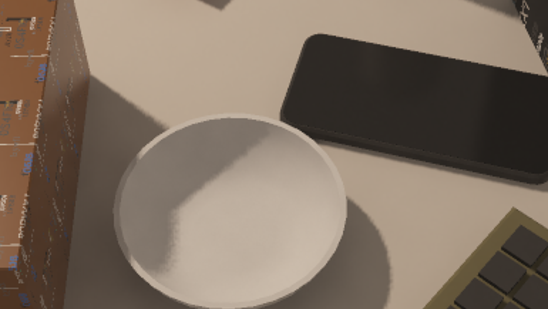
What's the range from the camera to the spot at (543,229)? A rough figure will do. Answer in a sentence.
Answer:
It's roughly 52 cm from the lens.
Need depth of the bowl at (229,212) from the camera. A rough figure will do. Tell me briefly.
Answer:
About 54 cm from the camera.
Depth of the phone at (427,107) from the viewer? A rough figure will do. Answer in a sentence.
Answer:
Its depth is about 58 cm.
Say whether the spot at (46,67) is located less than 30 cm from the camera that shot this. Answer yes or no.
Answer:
no
